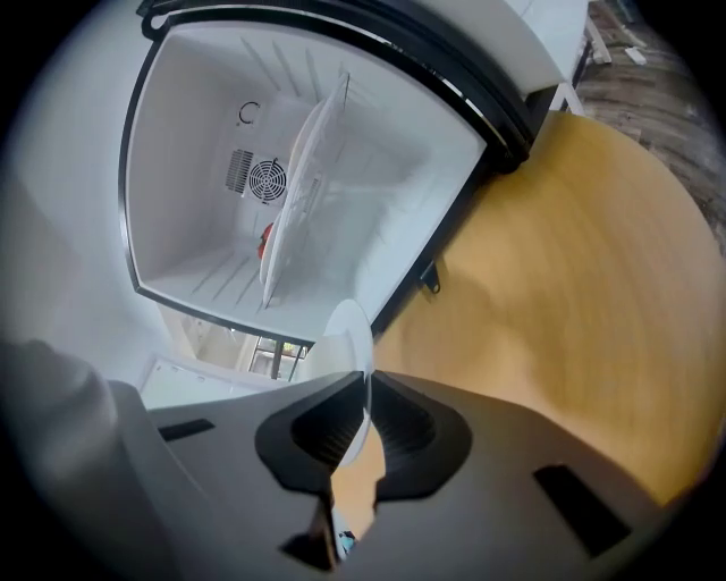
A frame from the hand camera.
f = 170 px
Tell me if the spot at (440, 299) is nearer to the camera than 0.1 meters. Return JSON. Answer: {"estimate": false}
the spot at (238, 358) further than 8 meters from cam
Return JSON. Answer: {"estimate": false}
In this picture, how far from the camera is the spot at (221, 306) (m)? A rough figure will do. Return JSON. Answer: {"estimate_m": 0.23}
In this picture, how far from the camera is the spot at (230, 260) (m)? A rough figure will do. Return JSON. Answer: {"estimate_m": 0.31}
